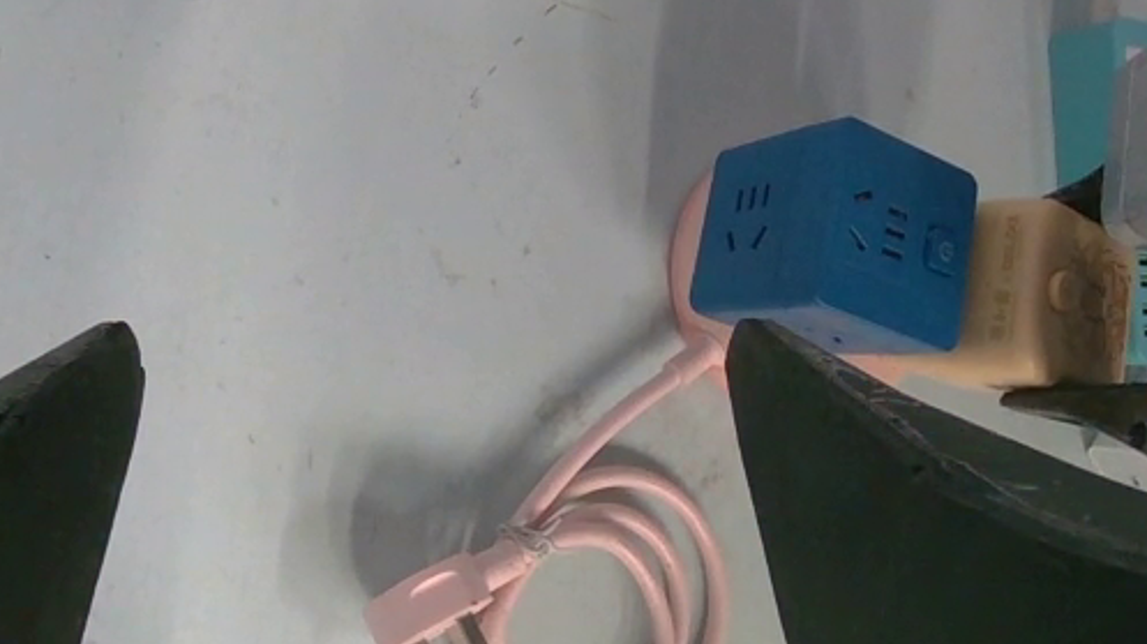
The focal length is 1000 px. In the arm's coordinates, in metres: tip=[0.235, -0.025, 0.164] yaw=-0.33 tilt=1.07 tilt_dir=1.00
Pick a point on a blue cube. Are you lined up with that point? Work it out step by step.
Blue cube: pixel (834, 255)
Spot straight below the gripper: (226, 347)
Error right in the picture ≈ 0.155 m
Error up in the picture ≈ 0.025 m
Picture right, in the arm's axes = (cos(yaw), sin(yaw)) = (cos(-0.33), sin(-0.33)) = (0.946, -0.324)
Picture up, in the arm's axes = (-sin(yaw), cos(yaw)) = (0.324, 0.946)
Move = error right · picture right + error up · picture up = 0.155 · (0.946, -0.324) + 0.025 · (0.324, 0.946) = (0.155, -0.027) m
Target = tip + move = (0.235, -0.025) + (0.155, -0.027) = (0.390, -0.052) m
Length of the move = √(0.155² + (-0.027)²) = 0.157 m
Lined up (within 0.02 m)? 0.157 ≥ 0.02, so no
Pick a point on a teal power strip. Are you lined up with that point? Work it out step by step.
Teal power strip: pixel (1092, 51)
Spot straight below the gripper: (226, 347)
Error right in the picture ≈ 0.391 m
Error up in the picture ≈ 0.135 m
Picture right, in the arm's axes = (cos(yaw), sin(yaw)) = (cos(-0.33), sin(-0.33)) = (0.946, -0.324)
Picture up, in the arm's axes = (-sin(yaw), cos(yaw)) = (0.324, 0.946)
Move = error right · picture right + error up · picture up = 0.391 · (0.946, -0.324) + 0.135 · (0.324, 0.946) = (0.414, 0.001) m
Target = tip + move = (0.235, -0.025) + (0.414, 0.001) = (0.649, -0.024) m
Length of the move = √(0.414² + 0.001²) = 0.414 m
Lined up (within 0.02 m)? 0.414 ≥ 0.02, so no
